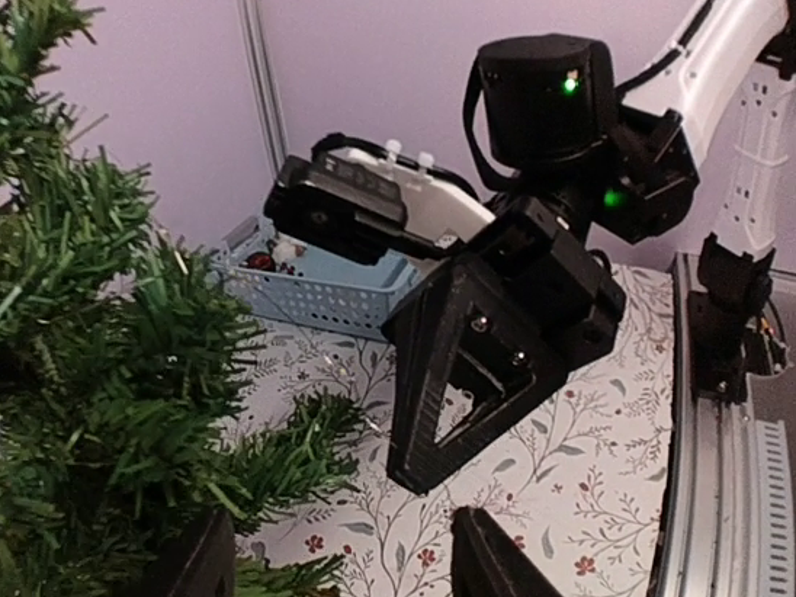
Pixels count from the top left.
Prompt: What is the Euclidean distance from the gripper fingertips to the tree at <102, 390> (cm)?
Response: About 9.4 cm straight-line.

